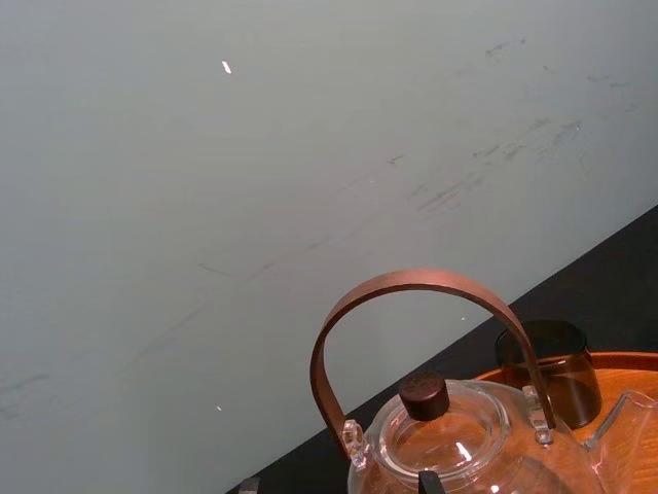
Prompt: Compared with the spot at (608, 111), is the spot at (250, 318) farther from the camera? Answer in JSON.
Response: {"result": false}

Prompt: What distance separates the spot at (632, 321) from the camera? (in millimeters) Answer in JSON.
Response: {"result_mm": 410}

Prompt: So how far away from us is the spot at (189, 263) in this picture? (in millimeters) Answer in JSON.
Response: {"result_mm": 401}

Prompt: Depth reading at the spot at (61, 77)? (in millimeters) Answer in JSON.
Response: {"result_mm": 337}

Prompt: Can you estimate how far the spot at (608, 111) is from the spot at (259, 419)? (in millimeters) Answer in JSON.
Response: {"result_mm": 586}

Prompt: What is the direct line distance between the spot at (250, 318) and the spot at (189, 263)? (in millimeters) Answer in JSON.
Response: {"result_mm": 86}

